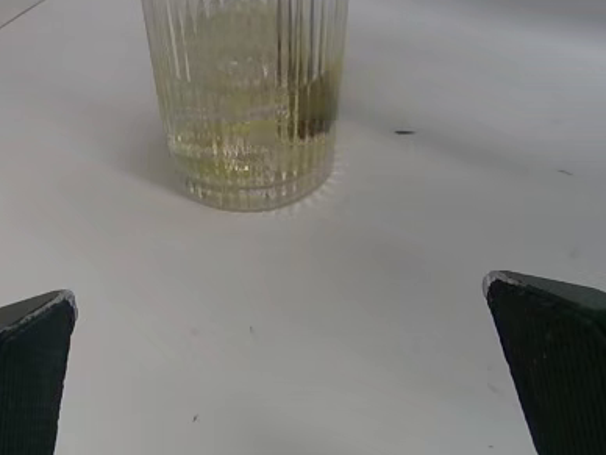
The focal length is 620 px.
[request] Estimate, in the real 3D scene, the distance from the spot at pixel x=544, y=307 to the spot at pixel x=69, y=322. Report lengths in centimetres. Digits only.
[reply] 7.3
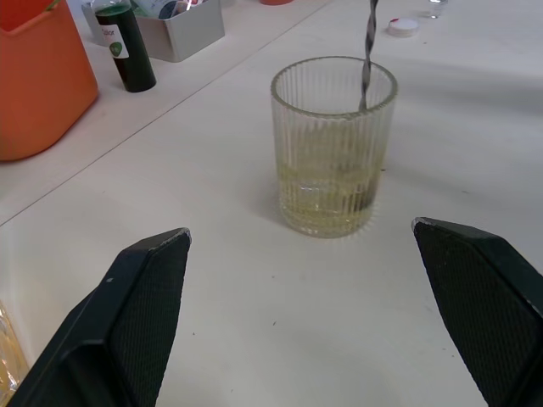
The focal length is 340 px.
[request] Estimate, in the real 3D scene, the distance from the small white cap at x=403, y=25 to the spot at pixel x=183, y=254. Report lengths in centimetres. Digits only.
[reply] 46.8
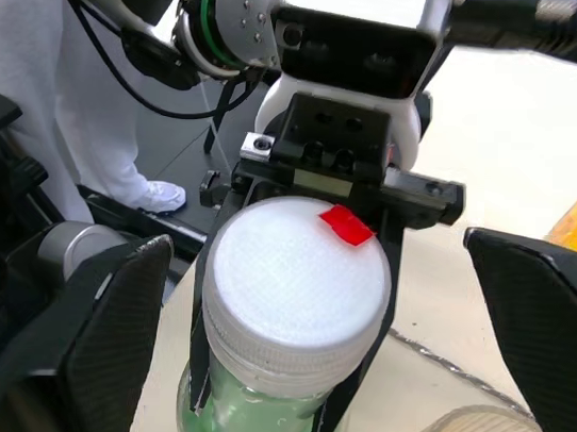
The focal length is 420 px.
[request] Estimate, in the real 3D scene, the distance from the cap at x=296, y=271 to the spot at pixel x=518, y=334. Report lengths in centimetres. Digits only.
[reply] 4.5
